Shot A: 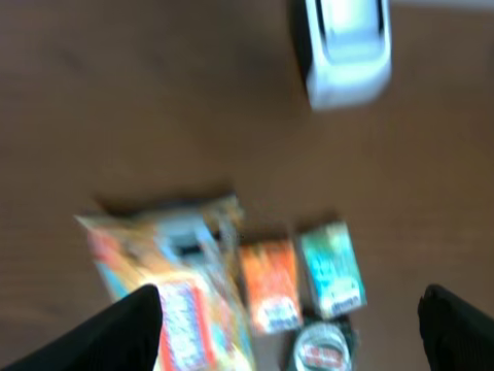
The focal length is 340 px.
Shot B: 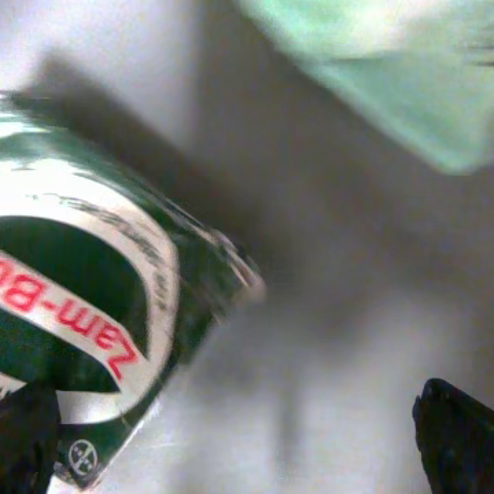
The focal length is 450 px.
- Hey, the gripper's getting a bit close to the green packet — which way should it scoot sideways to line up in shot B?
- Left.
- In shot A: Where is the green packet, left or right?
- Right.
